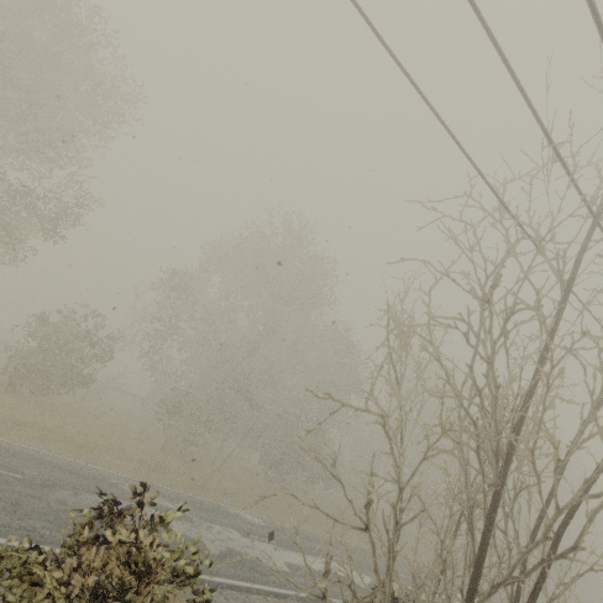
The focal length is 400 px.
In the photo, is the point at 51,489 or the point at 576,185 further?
the point at 51,489

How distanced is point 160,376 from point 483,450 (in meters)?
27.0

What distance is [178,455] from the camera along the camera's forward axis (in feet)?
80.7

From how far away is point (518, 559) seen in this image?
238 inches

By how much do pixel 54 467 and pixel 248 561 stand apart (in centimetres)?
743

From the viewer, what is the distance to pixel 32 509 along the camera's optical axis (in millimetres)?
11128

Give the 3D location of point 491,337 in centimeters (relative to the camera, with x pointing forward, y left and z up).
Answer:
(710, -349, -65)

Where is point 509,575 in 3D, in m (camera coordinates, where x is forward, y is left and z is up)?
(6.05, -3.14, -4.07)

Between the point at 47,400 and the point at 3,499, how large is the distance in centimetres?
1493

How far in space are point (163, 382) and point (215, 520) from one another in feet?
52.5

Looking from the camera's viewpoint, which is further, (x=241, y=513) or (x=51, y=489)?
(x=241, y=513)

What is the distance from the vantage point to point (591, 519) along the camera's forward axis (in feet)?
19.3

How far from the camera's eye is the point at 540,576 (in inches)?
240

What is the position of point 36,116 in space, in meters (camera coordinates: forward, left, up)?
(15.92, 10.50, 7.42)

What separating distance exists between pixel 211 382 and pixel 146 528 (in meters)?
21.0

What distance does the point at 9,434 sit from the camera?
16401 mm

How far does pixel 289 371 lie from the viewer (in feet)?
109

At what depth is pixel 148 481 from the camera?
60.0 ft

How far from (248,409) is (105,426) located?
842 cm

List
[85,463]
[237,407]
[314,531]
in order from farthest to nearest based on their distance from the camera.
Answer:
[237,407]
[314,531]
[85,463]

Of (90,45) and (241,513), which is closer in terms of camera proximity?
(90,45)

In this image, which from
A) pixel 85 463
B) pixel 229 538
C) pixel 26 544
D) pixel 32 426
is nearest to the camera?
pixel 26 544
